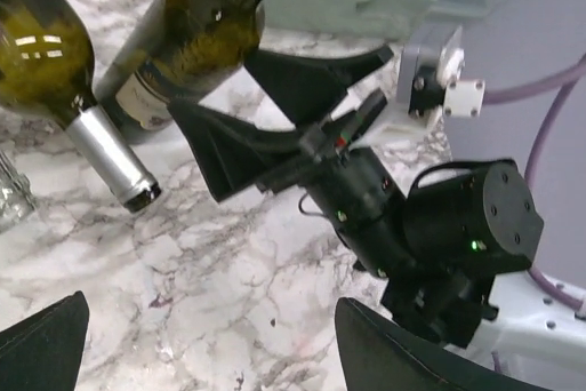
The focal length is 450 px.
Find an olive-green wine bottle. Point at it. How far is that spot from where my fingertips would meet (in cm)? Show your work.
Where the fingertips would meet: at (210, 307), depth ≈ 14.9 cm
Olive-green wine bottle: at (200, 28), depth ≈ 28.3 cm
Forward = object depth - fingertip depth = 28.3 - 14.9 = 13.4 cm
Right of the fingertips ≈ -1.3 cm
Down from the fingertips ≈ -16.0 cm
Total distance = √(forward² + right² + down²) = √(13.4² + (-1.3)² + (-16.0)²) = 20.9 cm
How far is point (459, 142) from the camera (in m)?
0.79
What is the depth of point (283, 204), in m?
0.56
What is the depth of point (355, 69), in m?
0.33
